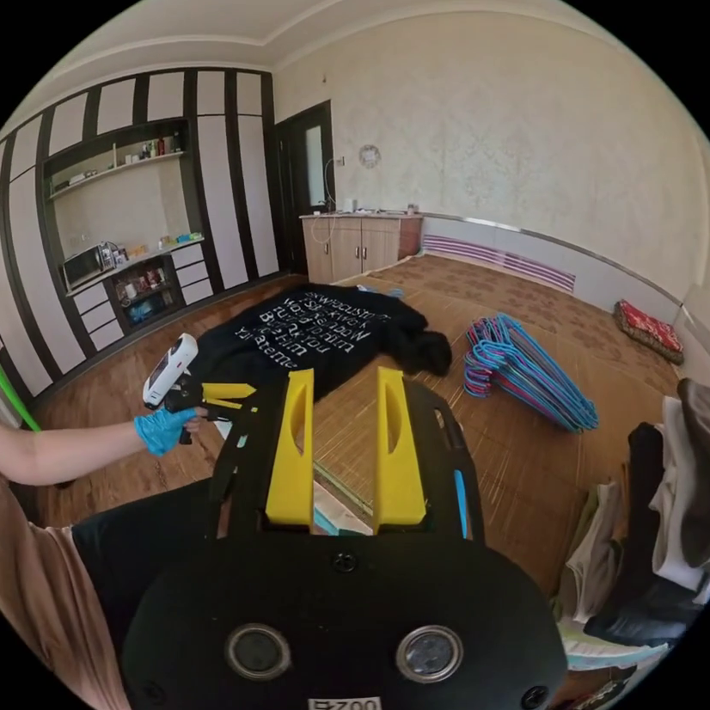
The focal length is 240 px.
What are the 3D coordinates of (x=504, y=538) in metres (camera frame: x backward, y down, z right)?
(-0.299, 0.317, 0.273)

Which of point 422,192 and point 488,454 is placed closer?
point 488,454

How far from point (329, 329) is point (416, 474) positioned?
2.615 ft

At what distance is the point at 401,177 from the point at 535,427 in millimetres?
2455

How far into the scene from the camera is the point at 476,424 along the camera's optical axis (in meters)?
0.523

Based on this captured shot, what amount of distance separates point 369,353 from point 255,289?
3119 millimetres

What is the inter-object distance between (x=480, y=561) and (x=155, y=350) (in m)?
2.918

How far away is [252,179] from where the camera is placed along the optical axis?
8.722ft

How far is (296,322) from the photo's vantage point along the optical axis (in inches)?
34.90

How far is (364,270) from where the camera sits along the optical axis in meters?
2.283

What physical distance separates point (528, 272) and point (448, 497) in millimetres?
2279

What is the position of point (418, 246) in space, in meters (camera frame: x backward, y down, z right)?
(-2.189, -1.062, 0.617)

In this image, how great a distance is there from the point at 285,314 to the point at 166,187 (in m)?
3.287

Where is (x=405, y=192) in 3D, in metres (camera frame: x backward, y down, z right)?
(-2.082, -1.613, 0.508)

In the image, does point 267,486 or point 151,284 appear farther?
point 151,284

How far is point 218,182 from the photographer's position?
235.1 centimetres

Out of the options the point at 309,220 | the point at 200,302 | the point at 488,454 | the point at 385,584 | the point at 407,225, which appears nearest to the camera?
the point at 385,584

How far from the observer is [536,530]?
0.975 feet

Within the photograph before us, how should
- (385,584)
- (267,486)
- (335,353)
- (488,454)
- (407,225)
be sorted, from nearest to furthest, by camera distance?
1. (385,584)
2. (267,486)
3. (488,454)
4. (335,353)
5. (407,225)

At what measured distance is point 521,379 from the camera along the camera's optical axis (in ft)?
1.736

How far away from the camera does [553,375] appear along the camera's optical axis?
1.587 feet

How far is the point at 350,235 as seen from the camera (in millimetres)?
2193

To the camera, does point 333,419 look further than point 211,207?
No
